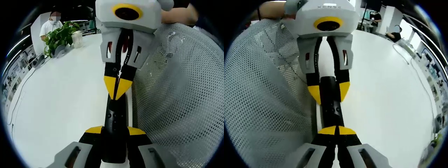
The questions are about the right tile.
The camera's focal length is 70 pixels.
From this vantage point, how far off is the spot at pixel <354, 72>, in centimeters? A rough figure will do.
21
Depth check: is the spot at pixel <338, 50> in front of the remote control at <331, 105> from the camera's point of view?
yes
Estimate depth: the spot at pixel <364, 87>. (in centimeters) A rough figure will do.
19
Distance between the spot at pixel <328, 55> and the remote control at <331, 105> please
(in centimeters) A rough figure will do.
18
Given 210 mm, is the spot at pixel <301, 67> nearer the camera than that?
yes
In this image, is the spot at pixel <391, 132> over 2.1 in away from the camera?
yes
